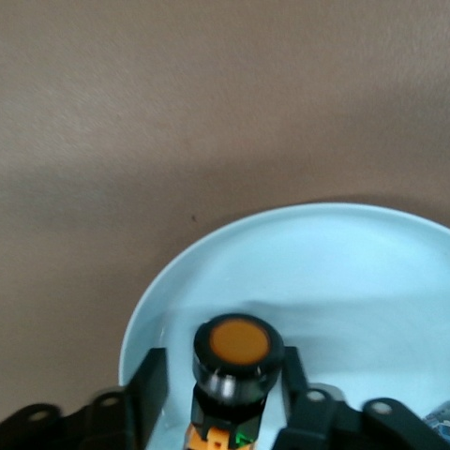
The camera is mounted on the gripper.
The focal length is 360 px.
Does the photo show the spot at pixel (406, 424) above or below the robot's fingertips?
Below

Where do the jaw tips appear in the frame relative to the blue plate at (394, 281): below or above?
Below

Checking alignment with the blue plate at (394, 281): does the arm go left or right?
right

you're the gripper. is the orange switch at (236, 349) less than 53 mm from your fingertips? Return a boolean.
True

